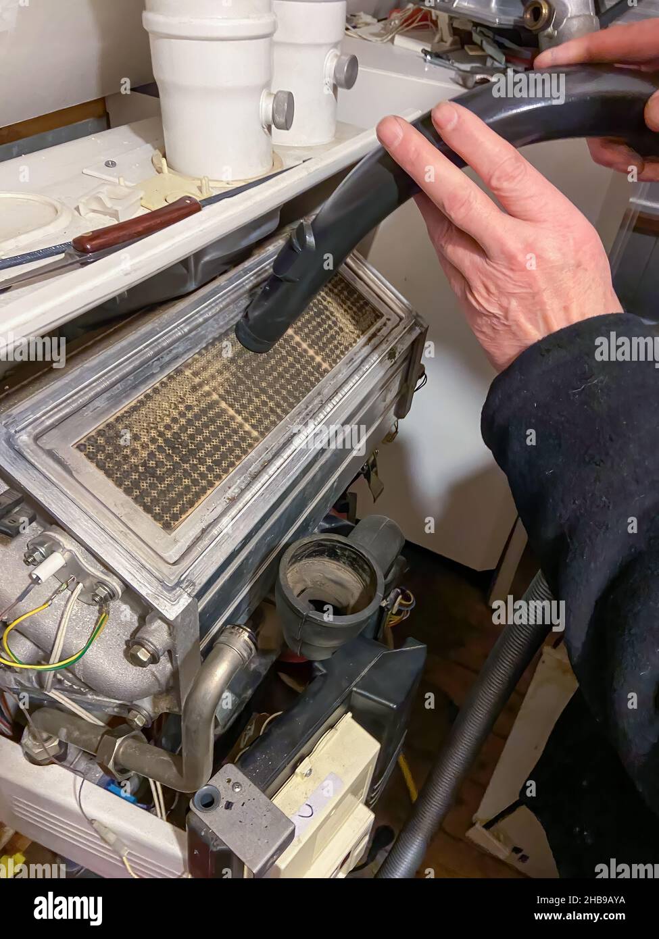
Would you say the perforated burner plate is wider than 0.043 meters?
A. No
B. Yes
B

Would you say the corrugated flexible hose at x=469, y=731 is wider than 0.015 meters?
A. No
B. Yes
B

Would you say the hex nut at x=113, y=749 is wider than 0.06 meters?
A. No
B. Yes
A

Between the perforated burner plate and the white wire at x=61, y=636, what's closest to the camera?
A. the white wire
B. the perforated burner plate
A

What's nearer the camera in this picture, the stainless steel pipe at x=192, y=724 or the corrugated flexible hose at x=469, y=731?
A. the corrugated flexible hose
B. the stainless steel pipe
B

